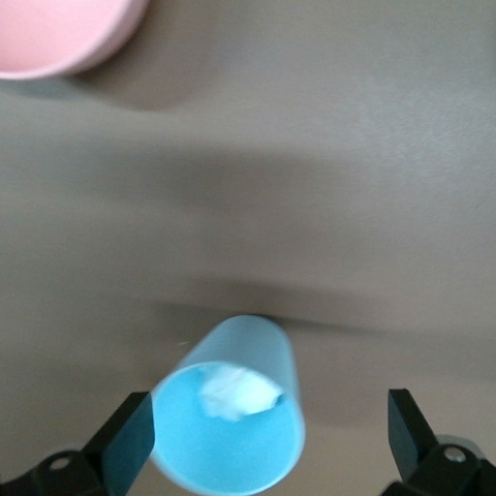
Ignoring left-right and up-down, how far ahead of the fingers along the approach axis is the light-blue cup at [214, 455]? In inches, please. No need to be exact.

about 2in

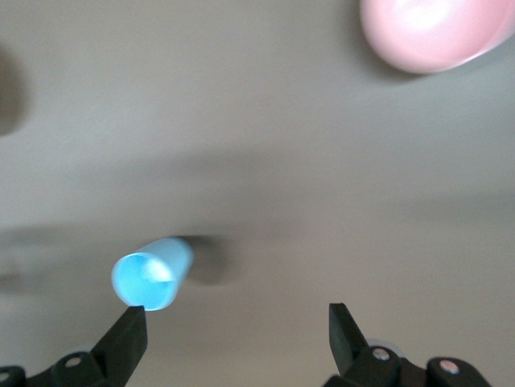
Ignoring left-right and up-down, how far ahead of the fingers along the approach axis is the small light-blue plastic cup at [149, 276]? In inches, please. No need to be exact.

about 9in

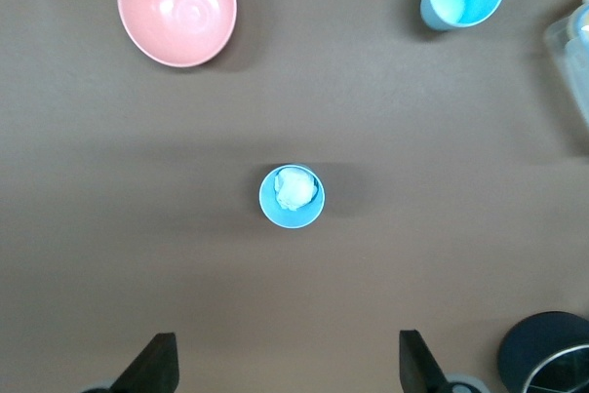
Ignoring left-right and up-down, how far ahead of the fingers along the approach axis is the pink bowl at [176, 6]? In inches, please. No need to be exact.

about 13in

